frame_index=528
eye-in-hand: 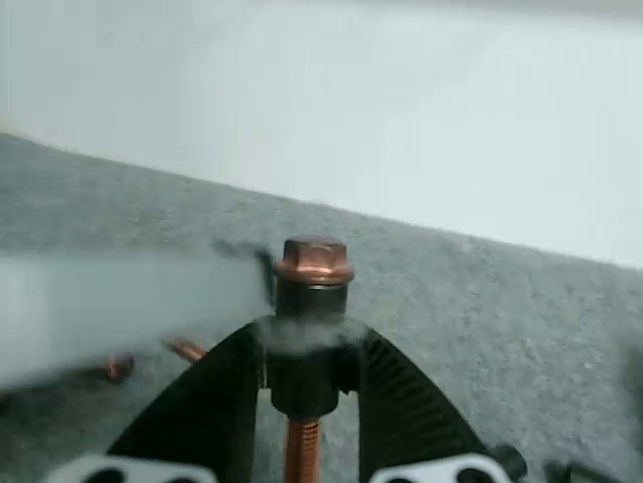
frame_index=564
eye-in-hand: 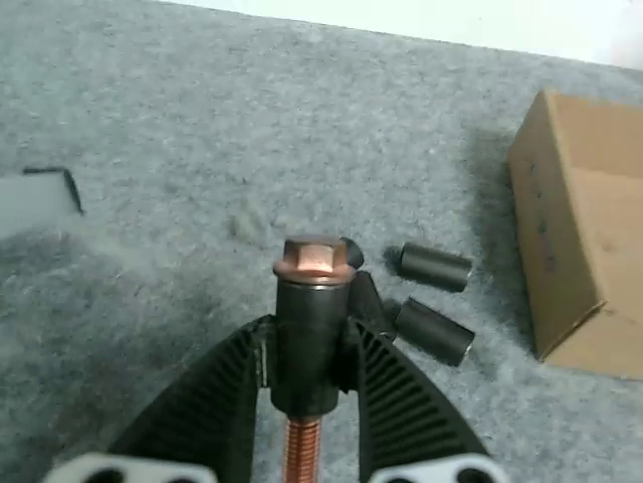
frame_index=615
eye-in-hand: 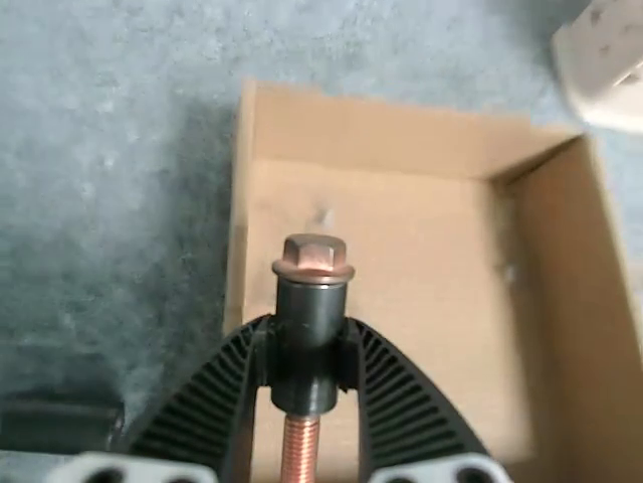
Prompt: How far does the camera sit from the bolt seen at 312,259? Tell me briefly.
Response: Approximately 109 millimeters.

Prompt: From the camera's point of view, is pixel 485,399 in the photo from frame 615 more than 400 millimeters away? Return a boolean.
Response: false

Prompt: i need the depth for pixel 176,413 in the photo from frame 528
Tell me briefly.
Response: Estimated at 85 millimeters.

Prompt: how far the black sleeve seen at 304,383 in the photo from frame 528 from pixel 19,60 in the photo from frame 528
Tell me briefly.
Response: About 648 millimeters.

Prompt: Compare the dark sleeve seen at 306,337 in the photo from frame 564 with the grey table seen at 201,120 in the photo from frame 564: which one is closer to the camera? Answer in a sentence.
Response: The dark sleeve is closest.

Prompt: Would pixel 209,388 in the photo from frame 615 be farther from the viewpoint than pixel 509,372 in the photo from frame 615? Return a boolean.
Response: false

